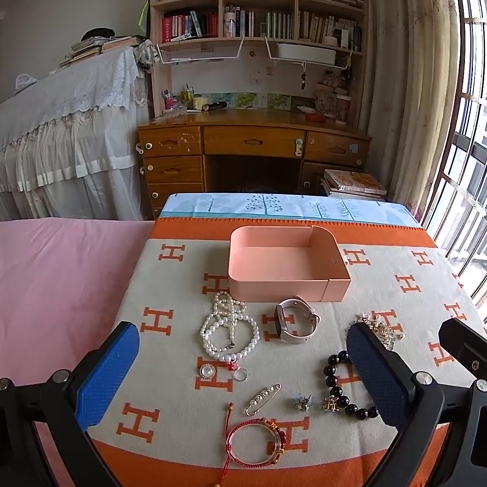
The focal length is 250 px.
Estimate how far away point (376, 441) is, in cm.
19.4
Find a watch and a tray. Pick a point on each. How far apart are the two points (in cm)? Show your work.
Watch: pixel (295, 319), depth: about 33.7 cm
Tray: pixel (288, 289), depth: about 34.2 cm
Offset in the image plane: about 4.5 cm
Depth offset = 34.2 - 33.7 = 0.5 cm
Distance = sqrt(offset in the image plane^2 + depth offset^2) = sqrt(4.5^2 + 0.5^2) = 4.5 cm
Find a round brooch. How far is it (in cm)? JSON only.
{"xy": [207, 371], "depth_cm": 27.7}
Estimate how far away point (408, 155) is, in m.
0.71
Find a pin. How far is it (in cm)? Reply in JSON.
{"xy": [262, 392], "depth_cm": 25.6}
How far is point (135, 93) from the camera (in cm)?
106.9
